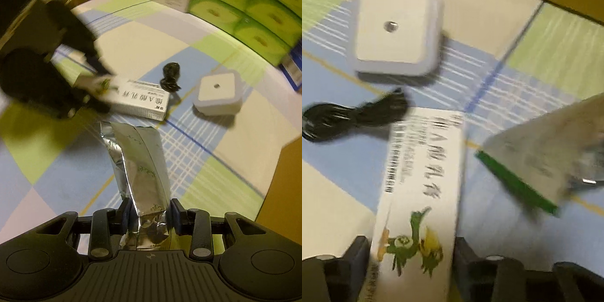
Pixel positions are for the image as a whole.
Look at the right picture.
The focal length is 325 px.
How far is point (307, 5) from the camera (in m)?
0.29
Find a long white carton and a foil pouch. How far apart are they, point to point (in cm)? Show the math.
Long white carton: at (422, 205), depth ≈ 15.7 cm
Foil pouch: at (591, 146), depth ≈ 14.2 cm
Difference in the image plane ≈ 8.8 cm
Depth difference = 15.7 - 14.2 = 1.5 cm
Distance = √(difference in the image plane² + depth difference²) = √(8.8² + 1.5²) = 8.9 cm
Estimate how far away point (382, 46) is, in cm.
20.4
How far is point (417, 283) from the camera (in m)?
0.14
